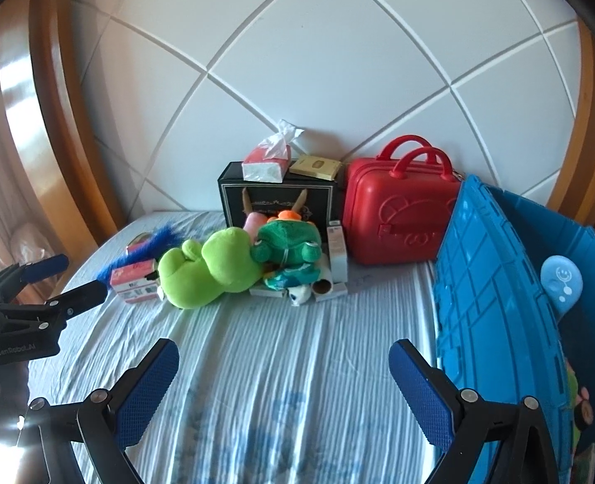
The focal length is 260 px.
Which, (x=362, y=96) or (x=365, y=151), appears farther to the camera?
(x=365, y=151)

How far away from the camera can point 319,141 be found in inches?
24.12

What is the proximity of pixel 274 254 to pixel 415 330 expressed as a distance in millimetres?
326

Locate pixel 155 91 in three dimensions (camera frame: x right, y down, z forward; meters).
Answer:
(-0.380, -0.429, 0.539)

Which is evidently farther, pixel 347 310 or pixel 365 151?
pixel 365 151

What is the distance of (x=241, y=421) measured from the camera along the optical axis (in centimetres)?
33.5

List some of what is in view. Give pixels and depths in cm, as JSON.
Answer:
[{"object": "pink tissue pack", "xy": [134, 281], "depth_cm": 46.5}, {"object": "light green plush", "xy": [201, 273], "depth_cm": 43.6}, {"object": "blue bin", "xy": [492, 315], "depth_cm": 22.0}, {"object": "dark green plush", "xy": [286, 239], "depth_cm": 45.3}, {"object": "cardboard tube", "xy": [322, 286], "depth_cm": 51.4}]

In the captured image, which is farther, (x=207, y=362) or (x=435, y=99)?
(x=435, y=99)

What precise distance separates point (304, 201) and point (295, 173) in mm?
67

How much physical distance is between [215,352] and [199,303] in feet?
0.325

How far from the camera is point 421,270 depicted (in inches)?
22.95

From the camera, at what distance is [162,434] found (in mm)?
298

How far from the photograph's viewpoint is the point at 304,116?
0.576m

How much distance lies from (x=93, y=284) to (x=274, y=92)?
0.567 metres

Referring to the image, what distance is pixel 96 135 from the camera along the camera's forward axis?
62.4 cm

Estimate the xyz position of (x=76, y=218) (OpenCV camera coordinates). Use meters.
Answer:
(-0.814, -0.112, 0.683)

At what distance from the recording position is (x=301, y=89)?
0.530 meters

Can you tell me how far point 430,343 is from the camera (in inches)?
16.85
